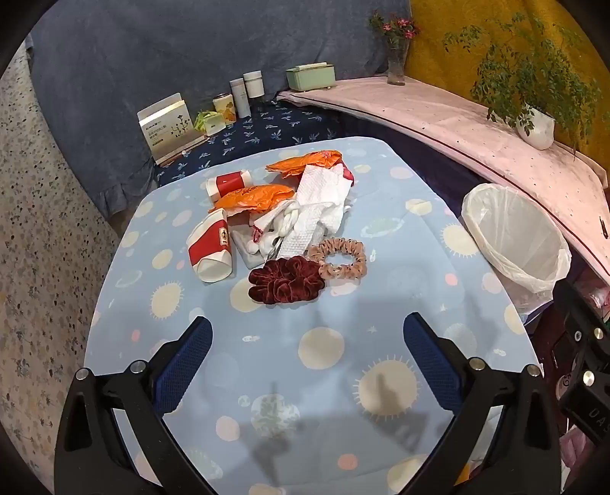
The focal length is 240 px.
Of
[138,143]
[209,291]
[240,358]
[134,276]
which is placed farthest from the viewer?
[138,143]

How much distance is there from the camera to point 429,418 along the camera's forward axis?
16.3cm

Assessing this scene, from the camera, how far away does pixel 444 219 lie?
328 millimetres

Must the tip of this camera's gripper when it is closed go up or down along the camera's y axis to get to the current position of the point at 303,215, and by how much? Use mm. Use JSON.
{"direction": "up", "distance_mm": 76}

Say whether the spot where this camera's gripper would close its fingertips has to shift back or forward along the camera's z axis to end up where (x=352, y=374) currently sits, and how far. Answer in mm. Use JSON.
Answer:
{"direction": "forward", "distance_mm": 81}

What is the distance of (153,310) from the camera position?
0.29m

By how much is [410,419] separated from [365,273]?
18.6cm

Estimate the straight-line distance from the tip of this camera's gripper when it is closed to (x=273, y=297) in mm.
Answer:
143

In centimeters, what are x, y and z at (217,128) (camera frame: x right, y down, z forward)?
(-36.2, -48.3, 82.1)

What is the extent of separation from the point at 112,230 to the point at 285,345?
2.879 feet

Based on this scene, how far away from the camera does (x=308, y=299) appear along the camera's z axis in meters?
0.27

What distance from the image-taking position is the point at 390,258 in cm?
29.9

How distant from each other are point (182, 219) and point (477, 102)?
1.29m

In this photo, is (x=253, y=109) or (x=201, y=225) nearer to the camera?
(x=201, y=225)

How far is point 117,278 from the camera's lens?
0.35 meters

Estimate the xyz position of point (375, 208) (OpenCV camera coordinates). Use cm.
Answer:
(11.3, -6.2, 36.4)

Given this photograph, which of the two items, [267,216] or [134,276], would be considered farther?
[134,276]

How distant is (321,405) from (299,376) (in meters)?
0.04

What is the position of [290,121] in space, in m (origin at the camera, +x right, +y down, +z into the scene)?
(-0.057, -0.472, 0.791)

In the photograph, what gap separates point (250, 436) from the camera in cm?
17.7

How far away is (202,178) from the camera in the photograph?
0.53m

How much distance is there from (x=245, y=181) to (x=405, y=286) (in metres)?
0.32

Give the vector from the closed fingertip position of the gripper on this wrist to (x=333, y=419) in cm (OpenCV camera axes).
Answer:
(2.8, 13.4, 5.3)

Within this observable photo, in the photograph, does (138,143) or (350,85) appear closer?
(138,143)

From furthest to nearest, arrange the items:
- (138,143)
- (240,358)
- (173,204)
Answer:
(138,143) > (173,204) > (240,358)

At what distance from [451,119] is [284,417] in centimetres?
83.0

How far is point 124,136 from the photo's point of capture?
2.114 ft
